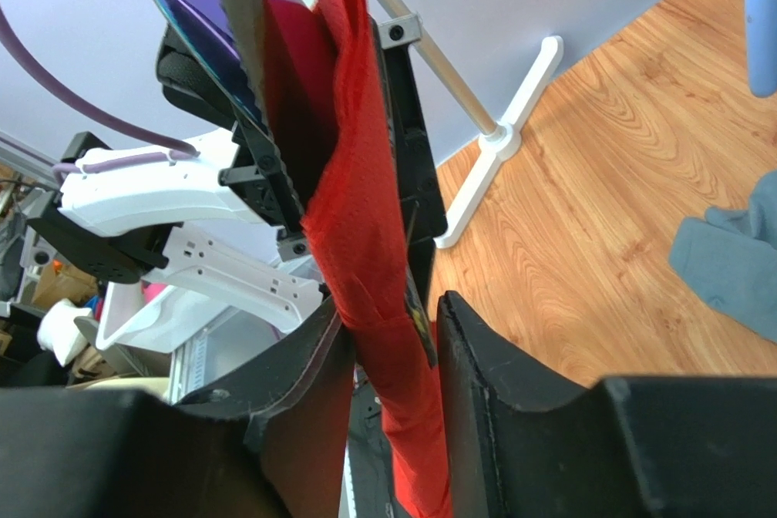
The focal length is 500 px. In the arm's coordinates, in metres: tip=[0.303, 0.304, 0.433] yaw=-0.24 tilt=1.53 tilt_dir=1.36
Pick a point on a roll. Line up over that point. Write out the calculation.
Roll: at (367, 230)
Going straight down, the gripper lands at: (688, 497)
Gap right in the picture ≈ 0.023 m (measured parallel to the ground, though from here the point appears left of the landing spot)
Gap up in the picture ≈ -0.012 m (measured parallel to the ground, though from here the point appears above the landing spot)
Picture right, in the arm's axes = (cos(yaw), sin(yaw)) = (cos(-0.24), sin(-0.24)) = (0.971, -0.238)
Picture up, in the arm's axes = (-sin(yaw), cos(yaw)) = (0.238, 0.971)
Move = gap right × picture right + gap up × picture up = 0.023 × (0.971, -0.238) + (-0.012) × (0.238, 0.971) = (0.019, -0.017) m
Goal = tip + move = (0.303, 0.304) + (0.019, -0.017) = (0.322, 0.287) m
Distance to move = √(0.019² + (-0.017)²) = 0.025 m
Lined up before the move (within 0.02 m)? 0.025 ≥ 0.02, so no
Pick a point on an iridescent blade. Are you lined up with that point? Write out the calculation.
Iridescent blade: at (188, 9)
Going straight down, the gripper lands at: (688, 497)
Gap right in the picture ≈ 0.014 m (measured parallel to the ground, though from here the point appears left of the landing spot)
Gap up in the picture ≈ 0.019 m
Picture right, in the arm's axes = (cos(yaw), sin(yaw)) = (cos(-0.24), sin(-0.24)) = (0.971, -0.238)
Picture up, in the arm's axes = (-sin(yaw), cos(yaw)) = (0.238, 0.971)
Move = gap right × picture right + gap up × picture up = 0.014 × (0.971, -0.238) + 0.019 × (0.238, 0.971) = (0.018, 0.015) m
Goal = tip + move = (0.303, 0.304) + (0.018, 0.015) = (0.321, 0.319) m
Distance to move = √(0.018² + 0.015²) = 0.023 m
Lined up (within 0.02 m)? 0.023 ≥ 0.02, so no
